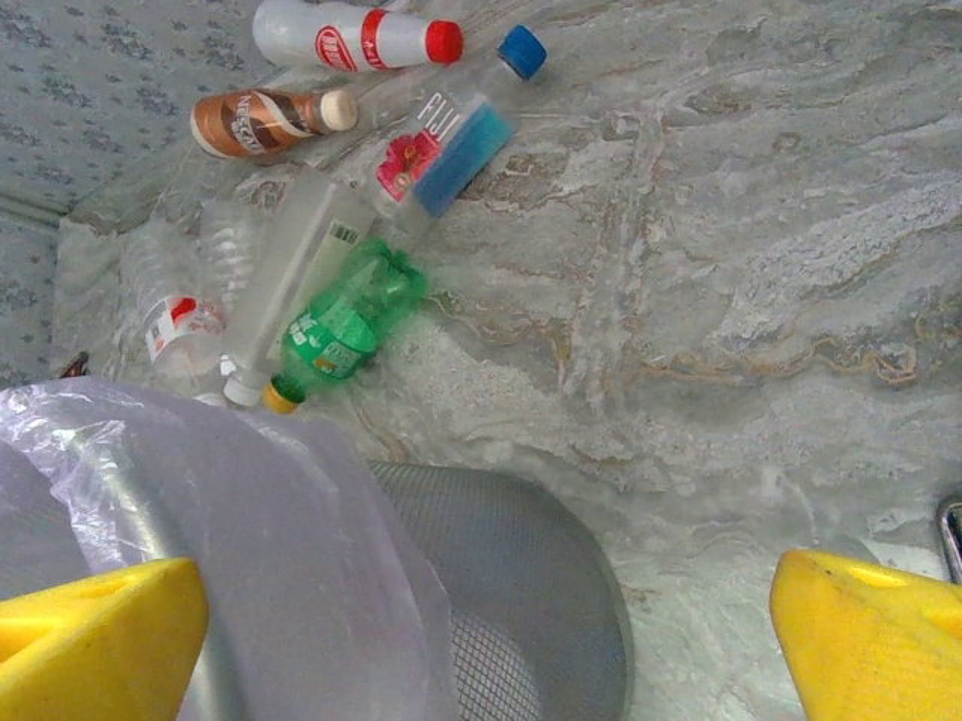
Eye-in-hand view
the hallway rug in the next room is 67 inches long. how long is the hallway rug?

the hallway rug is 67 inches long.

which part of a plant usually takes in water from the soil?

the roots

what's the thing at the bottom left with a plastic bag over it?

it's a grey mesh bin with a thin plastic liner.

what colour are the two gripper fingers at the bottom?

they're yellow.

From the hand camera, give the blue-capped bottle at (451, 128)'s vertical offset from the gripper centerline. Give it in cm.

up 4.5

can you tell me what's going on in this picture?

a gripper with two fingers is over a lined mesh bin, with several plastic bottles lying on a grey marbled floor by a patterned wall.

